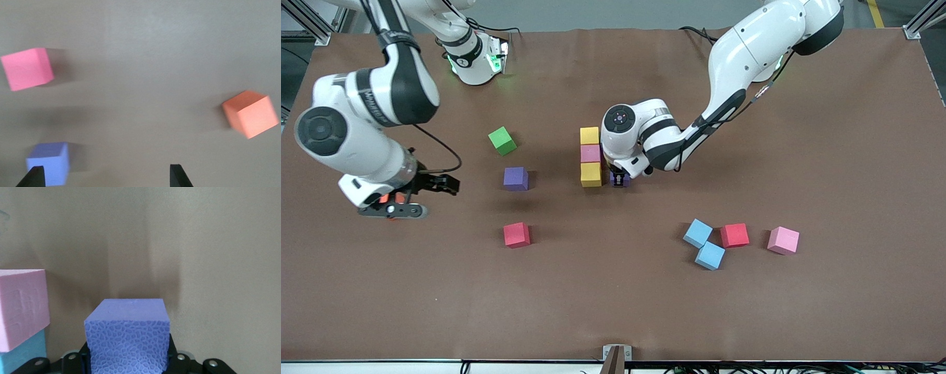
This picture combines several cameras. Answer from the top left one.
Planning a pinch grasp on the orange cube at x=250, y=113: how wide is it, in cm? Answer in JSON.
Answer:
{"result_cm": 9.2}
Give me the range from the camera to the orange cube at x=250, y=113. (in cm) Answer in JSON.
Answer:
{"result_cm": 38.7}
